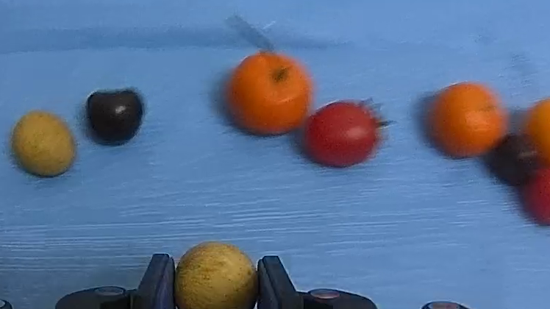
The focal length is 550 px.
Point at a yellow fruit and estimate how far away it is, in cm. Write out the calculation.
Location: (43, 143)
Edge pixels: (43, 111), (43, 177)
Apparent size = 177 - 111 = 66 px
Real size ≈ 2.8 cm
Depth = focal length × real size / apparent size = 550 × 2.8 / 66 = 23.3 cm
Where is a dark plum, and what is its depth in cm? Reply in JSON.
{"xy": [115, 115], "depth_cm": 23.4}
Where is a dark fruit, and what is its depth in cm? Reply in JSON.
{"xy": [512, 160], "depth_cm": 24.8}
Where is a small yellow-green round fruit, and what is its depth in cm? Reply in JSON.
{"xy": [215, 283], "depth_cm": 12.8}
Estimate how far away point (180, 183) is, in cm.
23.6
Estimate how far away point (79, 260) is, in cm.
21.3
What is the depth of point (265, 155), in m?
0.248
